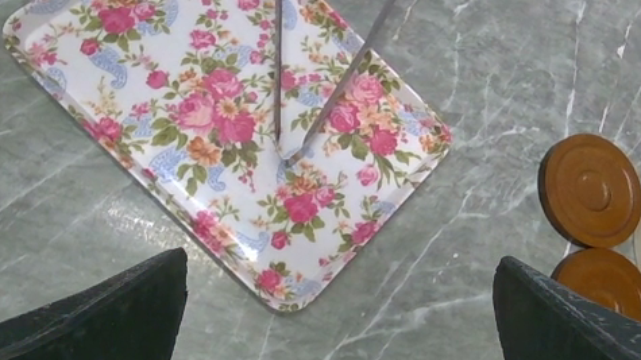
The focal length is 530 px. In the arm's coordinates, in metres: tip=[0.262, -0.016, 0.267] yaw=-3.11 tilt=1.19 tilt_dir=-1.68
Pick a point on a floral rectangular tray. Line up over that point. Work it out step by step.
Floral rectangular tray: pixel (150, 45)
Spot straight below the gripper: (240, 319)
Error right in the image: about -0.085 m
Error up in the image: about 0.205 m
Image right, in the arm's axes = (cos(yaw), sin(yaw)) = (cos(-3.11), sin(-3.11)) = (-1.000, -0.032)
Image up, in the arm's axes = (-sin(yaw), cos(yaw)) = (0.032, -1.000)
Move = error right * image right + error up * image up = -0.085 * (-1.000, -0.032) + 0.205 * (0.032, -1.000) = (0.092, -0.202) m
Goal = tip + move = (0.262, -0.016) + (0.092, -0.202) = (0.354, -0.218) m
Length of the move = sqrt(0.092^2 + (-0.202)^2) = 0.222 m
Lined up before the move (within 0.02 m)? 0.222 >= 0.02, so no
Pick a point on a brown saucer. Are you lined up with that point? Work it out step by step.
Brown saucer: pixel (597, 274)
Spot straight below the gripper: (240, 319)
Error right in the image: about 0.309 m
Error up in the image: about 0.047 m
Image right, in the arm's axes = (cos(yaw), sin(yaw)) = (cos(-3.11), sin(-3.11)) = (-1.000, -0.032)
Image up, in the arm's axes = (-sin(yaw), cos(yaw)) = (0.032, -1.000)
Move = error right * image right + error up * image up = 0.309 * (-1.000, -0.032) + 0.047 * (0.032, -1.000) = (-0.307, -0.057) m
Goal = tip + move = (0.262, -0.016) + (-0.307, -0.057) = (-0.045, -0.073) m
Length of the move = sqrt((-0.307)^2 + (-0.057)^2) = 0.312 m
Lined up (within 0.02 m)? 0.312 >= 0.02, so no
